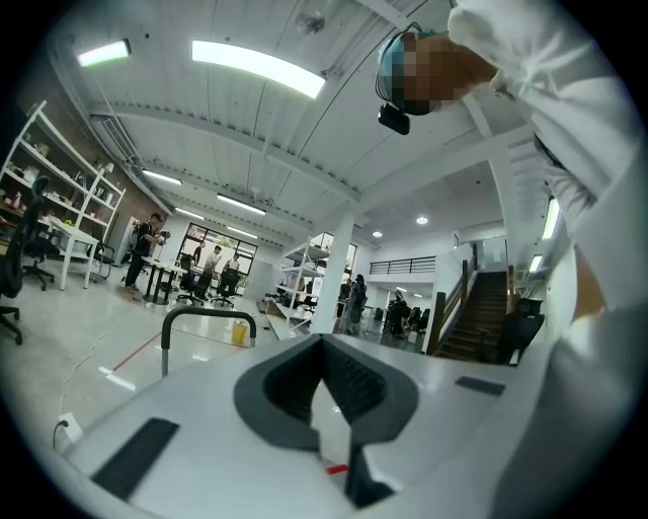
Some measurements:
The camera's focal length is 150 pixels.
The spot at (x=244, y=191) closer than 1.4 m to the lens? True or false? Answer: false
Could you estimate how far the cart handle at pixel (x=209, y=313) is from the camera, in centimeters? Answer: ~61.9 cm
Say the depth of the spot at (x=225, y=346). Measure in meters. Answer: ~1.824 m
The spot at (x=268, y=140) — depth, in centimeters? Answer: ~160.4 cm
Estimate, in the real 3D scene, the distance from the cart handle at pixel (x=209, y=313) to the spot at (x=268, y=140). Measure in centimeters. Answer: ~205.3 cm
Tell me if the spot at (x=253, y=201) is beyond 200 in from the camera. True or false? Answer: false
